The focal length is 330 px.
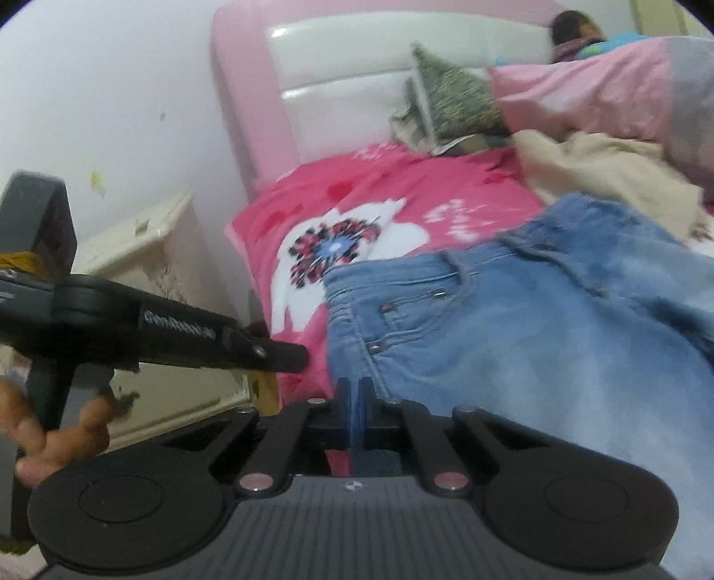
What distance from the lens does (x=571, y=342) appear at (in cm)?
15.9

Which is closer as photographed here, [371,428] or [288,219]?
[371,428]

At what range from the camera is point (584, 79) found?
33.8 centimetres

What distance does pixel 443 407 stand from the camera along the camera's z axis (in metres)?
0.15

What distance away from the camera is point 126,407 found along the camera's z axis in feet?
1.77

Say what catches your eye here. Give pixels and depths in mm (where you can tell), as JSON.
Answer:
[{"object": "person", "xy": [575, 31]}, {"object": "white nightstand", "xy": [147, 241], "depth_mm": 423}, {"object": "jeans", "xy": [535, 339], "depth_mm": 168}, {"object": "headboard", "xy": [357, 71], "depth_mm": 669}]

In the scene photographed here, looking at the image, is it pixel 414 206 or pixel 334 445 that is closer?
pixel 334 445

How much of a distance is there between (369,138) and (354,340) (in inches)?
27.22

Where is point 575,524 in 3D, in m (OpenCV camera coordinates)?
(0.038, 0.037, 0.039)

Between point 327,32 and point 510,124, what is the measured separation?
0.51 meters

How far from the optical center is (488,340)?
17.6 centimetres

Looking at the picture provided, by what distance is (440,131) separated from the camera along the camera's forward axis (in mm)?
593

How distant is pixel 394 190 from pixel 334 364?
35.1 centimetres

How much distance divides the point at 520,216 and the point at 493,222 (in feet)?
0.13

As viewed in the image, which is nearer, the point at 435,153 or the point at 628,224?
the point at 628,224

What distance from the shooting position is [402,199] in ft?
1.39

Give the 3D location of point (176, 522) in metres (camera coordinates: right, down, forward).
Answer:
(-0.030, 0.036, 0.041)

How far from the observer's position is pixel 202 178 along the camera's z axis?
0.76m
